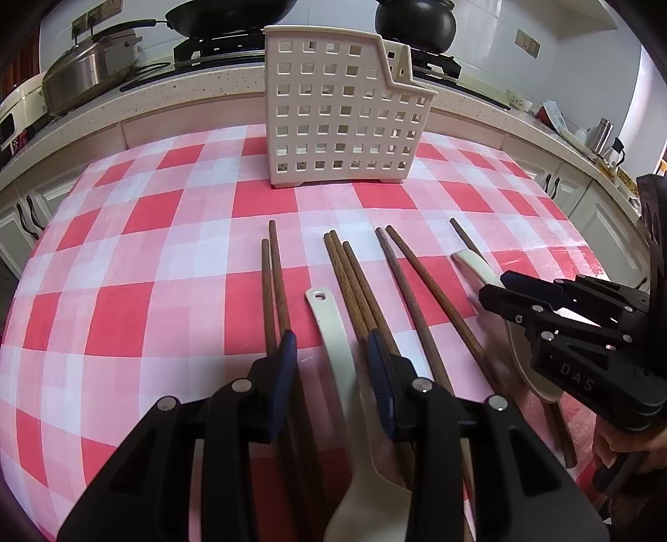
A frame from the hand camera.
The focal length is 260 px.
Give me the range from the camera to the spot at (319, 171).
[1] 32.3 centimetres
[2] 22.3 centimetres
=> 2
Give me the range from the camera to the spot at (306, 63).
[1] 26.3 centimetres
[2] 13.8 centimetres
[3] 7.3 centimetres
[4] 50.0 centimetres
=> 2
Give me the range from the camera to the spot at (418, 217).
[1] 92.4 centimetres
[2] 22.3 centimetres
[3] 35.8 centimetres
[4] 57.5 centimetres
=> 2
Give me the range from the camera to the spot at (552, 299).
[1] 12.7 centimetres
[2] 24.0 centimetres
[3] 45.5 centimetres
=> 1
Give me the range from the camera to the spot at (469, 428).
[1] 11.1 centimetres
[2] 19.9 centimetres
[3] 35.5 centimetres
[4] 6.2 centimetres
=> 4
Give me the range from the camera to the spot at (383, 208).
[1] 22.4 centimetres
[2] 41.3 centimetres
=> 1
